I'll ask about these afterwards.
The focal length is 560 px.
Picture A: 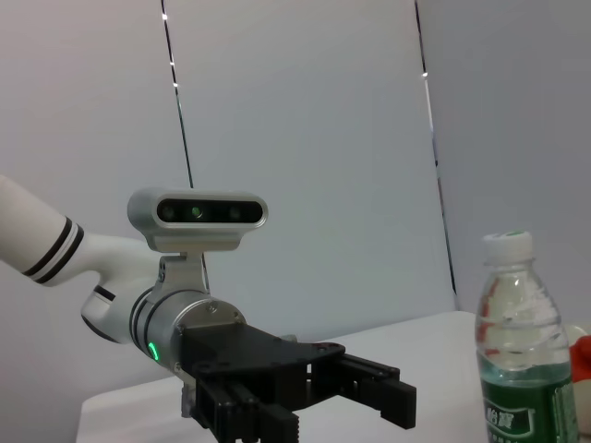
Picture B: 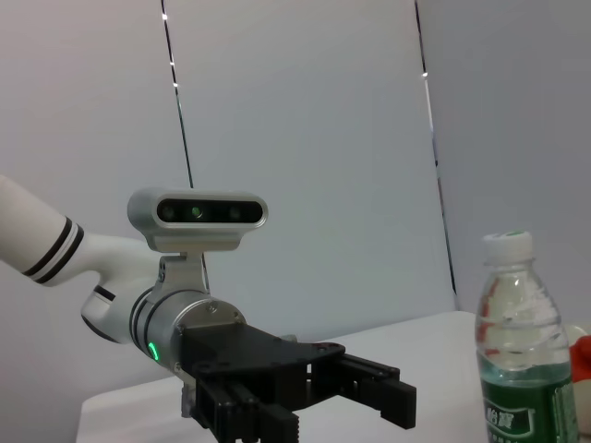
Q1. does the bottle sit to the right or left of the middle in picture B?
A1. right

